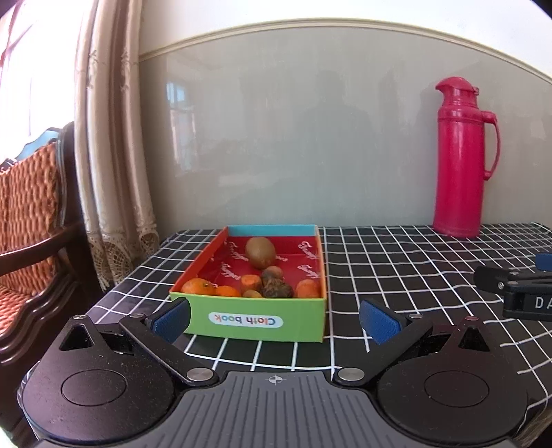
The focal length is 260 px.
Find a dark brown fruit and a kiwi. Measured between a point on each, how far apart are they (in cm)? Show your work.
Dark brown fruit: pixel (275, 288), depth ≈ 32.4 cm
Kiwi: pixel (259, 249), depth ≈ 41.6 cm
Offset in the image plane ≈ 5.2 cm
Depth offset = 41.6 − 32.4 = 9.2 cm
Distance = √(offset in the image plane² + depth offset²) = √(5.2² + 9.2²) = 10.6 cm
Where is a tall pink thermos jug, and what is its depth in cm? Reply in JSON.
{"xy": [462, 174], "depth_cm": 46.3}
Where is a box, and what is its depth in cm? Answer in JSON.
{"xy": [240, 318], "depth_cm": 25.6}
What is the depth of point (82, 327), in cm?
7.1
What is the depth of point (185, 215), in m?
0.71
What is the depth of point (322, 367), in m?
0.23
